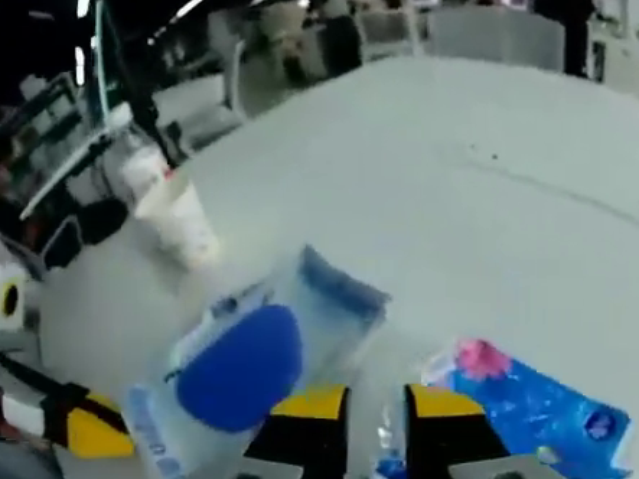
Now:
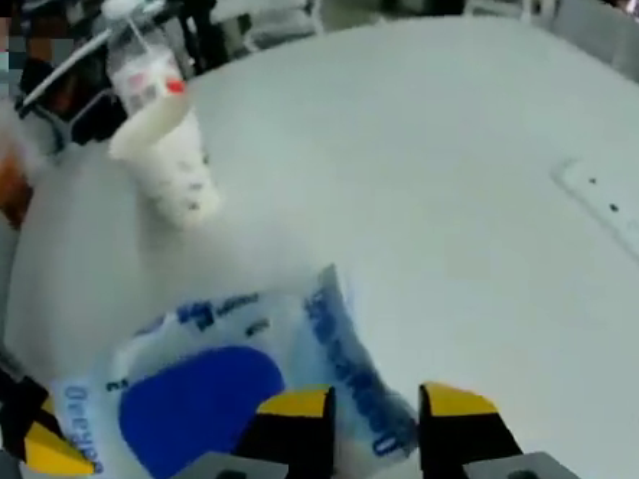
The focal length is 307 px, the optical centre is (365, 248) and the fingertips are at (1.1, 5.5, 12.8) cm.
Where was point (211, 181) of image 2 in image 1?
[211, 229]
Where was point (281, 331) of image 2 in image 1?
[287, 290]
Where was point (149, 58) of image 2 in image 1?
[145, 153]
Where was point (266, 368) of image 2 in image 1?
[286, 319]
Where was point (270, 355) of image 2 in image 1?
[286, 305]
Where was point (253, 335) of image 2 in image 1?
[267, 301]
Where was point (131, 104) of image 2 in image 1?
[140, 189]
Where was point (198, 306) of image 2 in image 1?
[224, 301]
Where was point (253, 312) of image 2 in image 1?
[263, 288]
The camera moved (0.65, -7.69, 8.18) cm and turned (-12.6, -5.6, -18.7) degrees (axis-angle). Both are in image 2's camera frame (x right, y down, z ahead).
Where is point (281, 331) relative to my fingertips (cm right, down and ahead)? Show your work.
In image 1: (287, 290)
Lens distortion: small
Corrected for the turn = (287, 290) rotated by (12.6, 5.6, 18.7) degrees = (319, 201)
Disparity in y = 201 - 331 = -130 px
Pixels from centre = 201 - 248 = -47 px
Depth = (focal length × move down - pixels from centre × move ahead) / disparity = (307 × (-7.69) - (-47) × 8.18) / (-130) = (-2360.83 - (-384.46)) / (-130) = -1976.37 / (-130) = 15.2 cm
Right of the camera ≈ -4.4 cm
Down from the camera ≈ 4.3 cm
From the fingertips = (right, down, depth) - fingertips = (-4.4, 4.3, 15.2) - (1.1, 5.5, 12.8) = (-5.5, -1.2, 2.4) cm
Between the fingers? no
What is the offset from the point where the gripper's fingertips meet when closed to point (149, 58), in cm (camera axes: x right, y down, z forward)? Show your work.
In image 1: (145, 153)
Lens distortion: too large to triangulate
Estimated depth ≈ 14.8 cm
Right of the camera ≈ -15.7 cm
Down from the camera ≈ -13.9 cm
From the fingertips = (right, down, depth) - fingertips = (-15.7, -13.9, 14.8) - (1.1, 5.5, 12.8) = (-16.8, -19.4, 2.0) cm
Between the fingers? no
